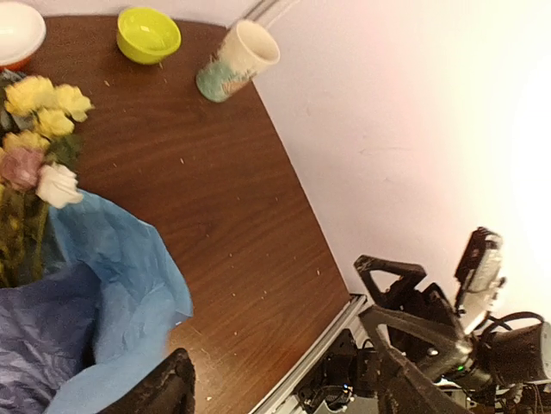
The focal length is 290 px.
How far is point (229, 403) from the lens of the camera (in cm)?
35.3

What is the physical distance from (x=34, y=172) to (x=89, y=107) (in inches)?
5.75

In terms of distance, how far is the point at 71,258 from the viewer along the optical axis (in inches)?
10.20

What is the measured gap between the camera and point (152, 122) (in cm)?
39.3

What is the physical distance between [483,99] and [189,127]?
1.638 feet

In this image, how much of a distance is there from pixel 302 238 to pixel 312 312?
0.145 meters

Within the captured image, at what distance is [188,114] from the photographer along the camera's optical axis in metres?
0.446

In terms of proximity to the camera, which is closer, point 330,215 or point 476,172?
point 476,172

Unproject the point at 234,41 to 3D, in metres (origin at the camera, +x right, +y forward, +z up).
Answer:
(-0.075, 0.384, 0.264)

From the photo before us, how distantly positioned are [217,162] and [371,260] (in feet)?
0.994

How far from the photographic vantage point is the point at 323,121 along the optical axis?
1.936 ft

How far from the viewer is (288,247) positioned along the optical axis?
53.1 cm

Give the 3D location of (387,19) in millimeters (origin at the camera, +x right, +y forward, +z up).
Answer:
(196, 435, 367)

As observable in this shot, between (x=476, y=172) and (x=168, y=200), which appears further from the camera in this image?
(x=476, y=172)

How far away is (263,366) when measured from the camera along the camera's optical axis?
0.413 metres

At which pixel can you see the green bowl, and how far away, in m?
(148, 35), 0.399 m

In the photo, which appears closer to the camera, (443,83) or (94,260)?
(94,260)

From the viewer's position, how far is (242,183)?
0.493 m
